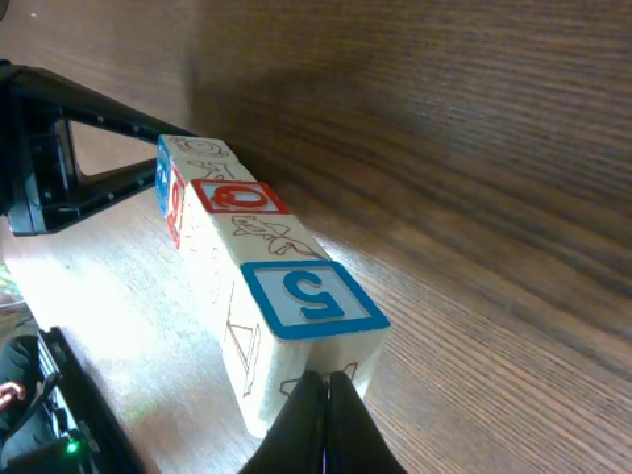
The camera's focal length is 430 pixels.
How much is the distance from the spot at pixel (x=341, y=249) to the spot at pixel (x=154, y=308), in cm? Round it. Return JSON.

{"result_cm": 20}

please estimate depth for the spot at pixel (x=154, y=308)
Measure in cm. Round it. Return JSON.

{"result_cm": 31}

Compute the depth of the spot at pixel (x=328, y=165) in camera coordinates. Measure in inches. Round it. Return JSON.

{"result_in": 6}

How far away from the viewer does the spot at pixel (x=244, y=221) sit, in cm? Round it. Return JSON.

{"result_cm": 13}

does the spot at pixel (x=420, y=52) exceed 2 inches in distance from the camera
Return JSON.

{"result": true}

